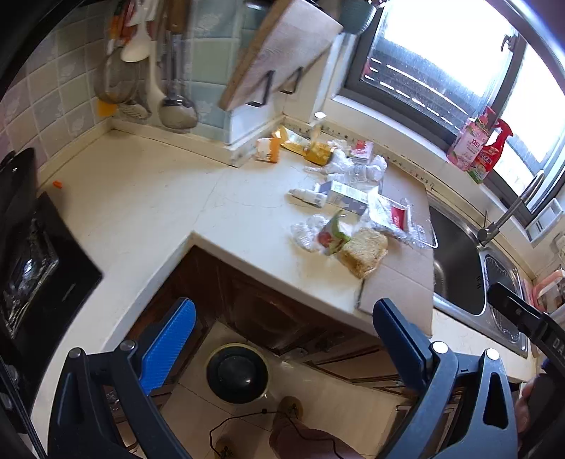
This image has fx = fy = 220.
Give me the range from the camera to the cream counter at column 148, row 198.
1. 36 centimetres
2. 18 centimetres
1. 36 centimetres

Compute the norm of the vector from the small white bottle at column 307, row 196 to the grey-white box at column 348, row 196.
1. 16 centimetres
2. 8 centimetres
2. 8 centimetres

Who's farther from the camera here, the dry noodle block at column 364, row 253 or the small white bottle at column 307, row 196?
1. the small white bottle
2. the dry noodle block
1. the small white bottle

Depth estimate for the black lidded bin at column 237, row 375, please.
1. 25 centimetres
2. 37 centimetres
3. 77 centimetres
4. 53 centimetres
3. 77 centimetres

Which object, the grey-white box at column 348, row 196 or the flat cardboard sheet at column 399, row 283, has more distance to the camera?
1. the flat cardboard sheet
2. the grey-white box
2. the grey-white box

